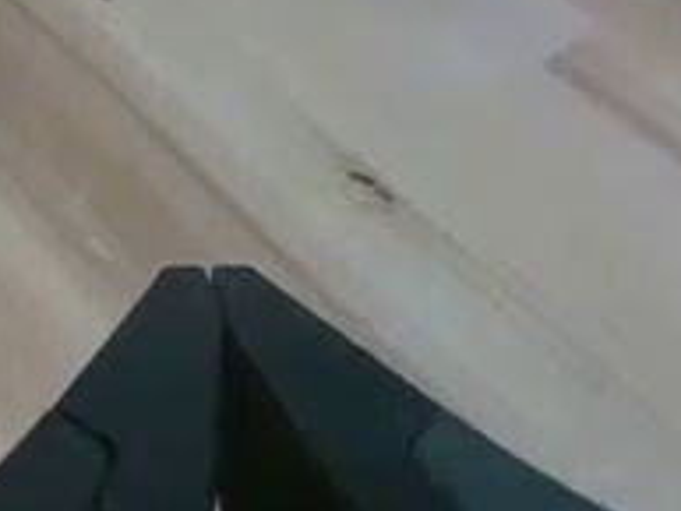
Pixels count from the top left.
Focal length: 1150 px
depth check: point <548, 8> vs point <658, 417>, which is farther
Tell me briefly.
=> That would be point <548, 8>.
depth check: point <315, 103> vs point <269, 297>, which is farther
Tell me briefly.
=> That would be point <315, 103>.
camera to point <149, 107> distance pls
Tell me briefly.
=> Estimated at 22.7 cm.
